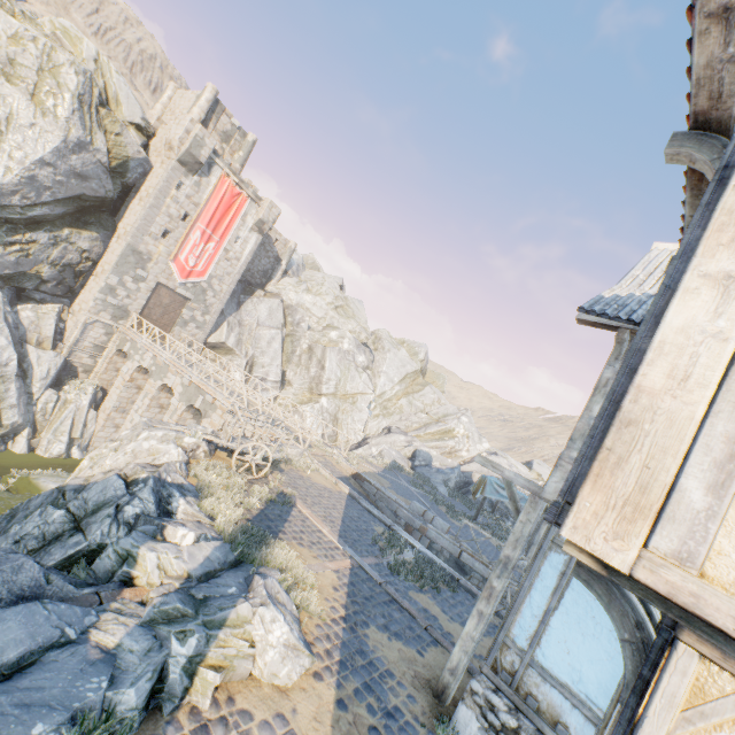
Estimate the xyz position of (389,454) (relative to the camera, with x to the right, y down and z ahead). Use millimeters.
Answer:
(1797, 6956, 29484)

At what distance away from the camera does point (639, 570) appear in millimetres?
1525

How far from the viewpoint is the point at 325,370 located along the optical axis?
3797cm

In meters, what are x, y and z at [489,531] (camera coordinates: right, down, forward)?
(7.51, 10.05, 22.56)

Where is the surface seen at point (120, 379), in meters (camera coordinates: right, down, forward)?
(-16.78, 0.82, 24.92)

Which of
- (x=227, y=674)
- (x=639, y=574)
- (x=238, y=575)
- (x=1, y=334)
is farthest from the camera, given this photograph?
(x=1, y=334)

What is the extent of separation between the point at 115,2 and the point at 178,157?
280ft

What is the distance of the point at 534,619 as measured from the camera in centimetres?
588

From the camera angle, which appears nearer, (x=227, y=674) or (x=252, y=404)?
(x=227, y=674)

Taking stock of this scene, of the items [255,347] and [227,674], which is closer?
[227,674]

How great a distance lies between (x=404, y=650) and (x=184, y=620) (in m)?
4.67

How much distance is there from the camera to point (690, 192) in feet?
10.2

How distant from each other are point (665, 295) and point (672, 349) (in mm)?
508

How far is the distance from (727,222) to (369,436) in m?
35.7

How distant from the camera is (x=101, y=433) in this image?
24.6 meters

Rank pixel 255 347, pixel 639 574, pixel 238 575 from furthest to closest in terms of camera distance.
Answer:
pixel 255 347
pixel 238 575
pixel 639 574

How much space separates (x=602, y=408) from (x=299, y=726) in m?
5.52

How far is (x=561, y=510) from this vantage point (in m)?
2.02

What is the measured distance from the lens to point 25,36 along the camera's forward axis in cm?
1930

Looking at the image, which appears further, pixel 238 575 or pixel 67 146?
pixel 67 146

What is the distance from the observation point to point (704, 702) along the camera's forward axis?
1456 mm

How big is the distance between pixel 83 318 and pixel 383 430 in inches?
1024

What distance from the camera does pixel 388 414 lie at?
38.8m
